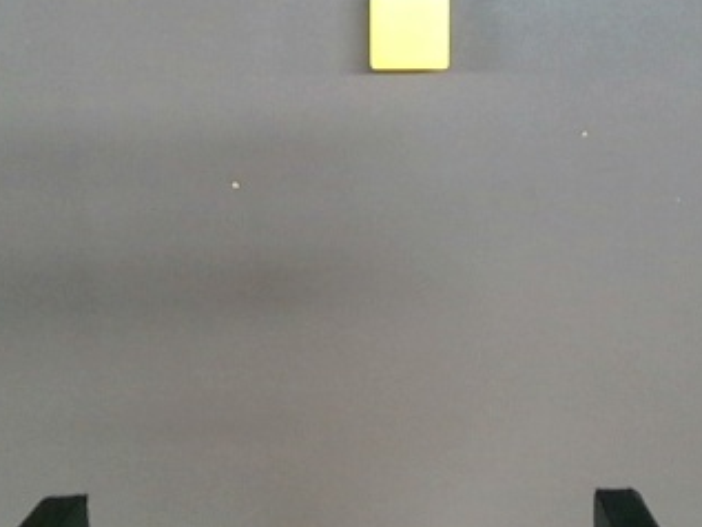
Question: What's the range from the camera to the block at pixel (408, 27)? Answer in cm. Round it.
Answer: approx. 54 centimeters

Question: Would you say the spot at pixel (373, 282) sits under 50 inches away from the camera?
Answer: yes

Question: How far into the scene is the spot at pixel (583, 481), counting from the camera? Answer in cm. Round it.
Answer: approx. 65 centimeters

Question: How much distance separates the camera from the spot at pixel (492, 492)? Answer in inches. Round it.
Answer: approx. 26 inches

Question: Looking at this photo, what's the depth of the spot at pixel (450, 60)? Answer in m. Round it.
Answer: approx. 0.57 meters

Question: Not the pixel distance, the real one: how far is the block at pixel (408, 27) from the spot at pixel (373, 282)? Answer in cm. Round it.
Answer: approx. 18 centimeters

